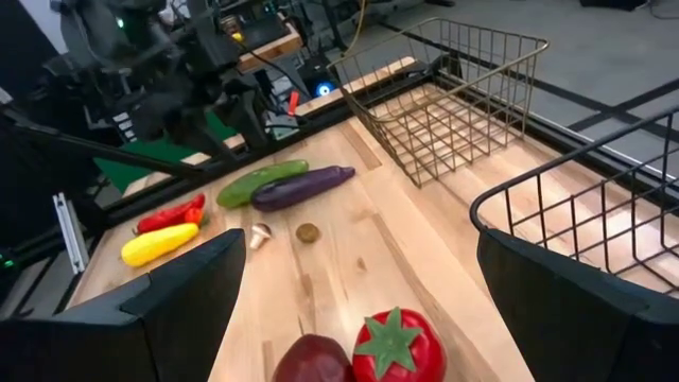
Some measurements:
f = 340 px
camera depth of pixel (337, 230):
45.0 centimeters
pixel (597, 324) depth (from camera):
6.5 centimeters
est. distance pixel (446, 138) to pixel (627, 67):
212.5 centimeters
